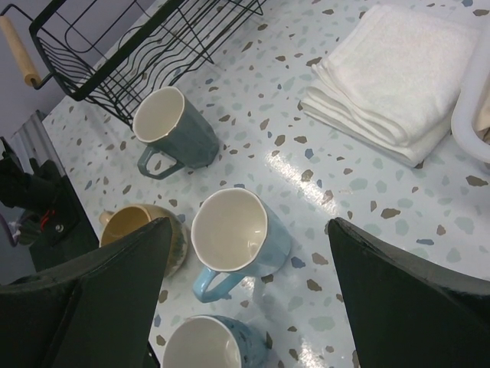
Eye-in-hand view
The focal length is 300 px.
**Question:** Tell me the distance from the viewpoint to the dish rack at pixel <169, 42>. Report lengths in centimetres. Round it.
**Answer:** ~63 centimetres

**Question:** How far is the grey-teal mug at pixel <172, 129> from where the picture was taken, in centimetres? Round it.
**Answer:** ~37 centimetres

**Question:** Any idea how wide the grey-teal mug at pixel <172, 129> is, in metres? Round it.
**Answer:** ~0.09 metres

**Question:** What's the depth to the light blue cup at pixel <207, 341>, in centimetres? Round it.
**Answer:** ~32 centimetres

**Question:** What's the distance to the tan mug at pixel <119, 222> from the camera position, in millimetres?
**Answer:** ~396 millimetres

